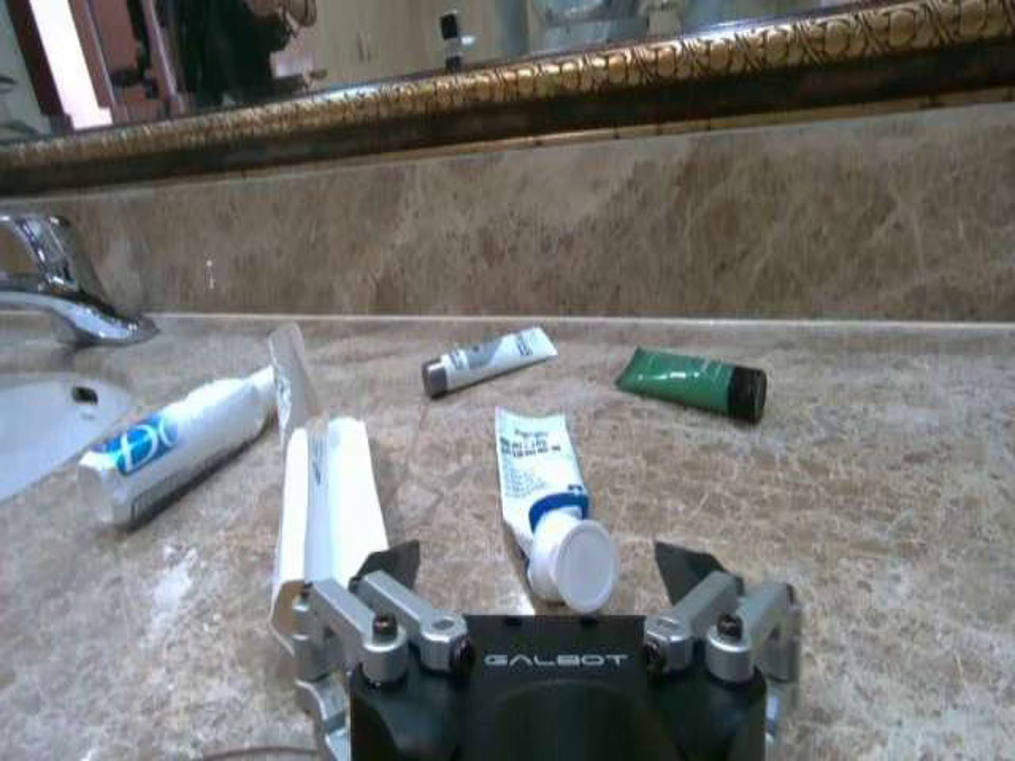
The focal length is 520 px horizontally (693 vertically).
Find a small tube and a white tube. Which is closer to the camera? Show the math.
Small tube: pixel (460, 368), depth: about 41.0 cm
White tube: pixel (568, 547), depth: about 21.8 cm
Depths: 21.8 < 41.0
Closer: white tube
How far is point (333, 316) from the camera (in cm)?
59.5
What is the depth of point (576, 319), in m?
0.500
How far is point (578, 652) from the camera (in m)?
0.128
